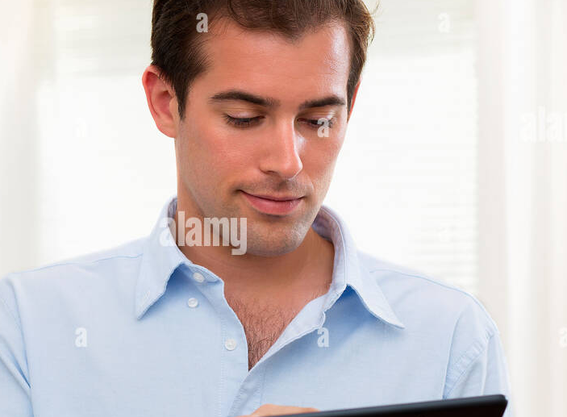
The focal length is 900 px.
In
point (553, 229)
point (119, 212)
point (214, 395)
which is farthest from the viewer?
point (119, 212)

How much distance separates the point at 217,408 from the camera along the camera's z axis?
1116 mm

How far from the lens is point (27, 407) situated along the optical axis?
1098 millimetres

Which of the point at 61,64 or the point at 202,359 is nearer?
the point at 202,359

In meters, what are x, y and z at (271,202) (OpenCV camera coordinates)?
(-0.02, -0.01, 1.16)

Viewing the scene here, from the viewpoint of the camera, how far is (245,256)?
1.24 meters

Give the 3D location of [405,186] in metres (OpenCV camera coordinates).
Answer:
(0.33, -0.06, 2.52)

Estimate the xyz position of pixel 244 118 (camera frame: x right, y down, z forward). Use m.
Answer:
(-0.05, -0.11, 1.17)

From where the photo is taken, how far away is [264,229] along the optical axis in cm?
116

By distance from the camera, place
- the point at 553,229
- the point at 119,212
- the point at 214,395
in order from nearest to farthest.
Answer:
the point at 214,395, the point at 553,229, the point at 119,212

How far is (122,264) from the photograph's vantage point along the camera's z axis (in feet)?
4.06

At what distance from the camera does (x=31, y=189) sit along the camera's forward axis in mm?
2824

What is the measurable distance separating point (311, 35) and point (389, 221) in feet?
4.57

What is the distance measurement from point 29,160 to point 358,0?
1813 millimetres

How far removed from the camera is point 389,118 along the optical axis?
2537 mm

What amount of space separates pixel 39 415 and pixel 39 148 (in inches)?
73.5

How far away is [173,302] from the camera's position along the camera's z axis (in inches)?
46.4

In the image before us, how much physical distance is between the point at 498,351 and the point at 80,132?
1896 mm

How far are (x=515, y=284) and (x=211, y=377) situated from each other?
4.43 ft

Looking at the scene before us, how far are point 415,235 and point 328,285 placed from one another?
1295 millimetres

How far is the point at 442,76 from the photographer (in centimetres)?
251

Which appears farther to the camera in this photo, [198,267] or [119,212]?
[119,212]

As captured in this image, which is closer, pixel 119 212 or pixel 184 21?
pixel 184 21
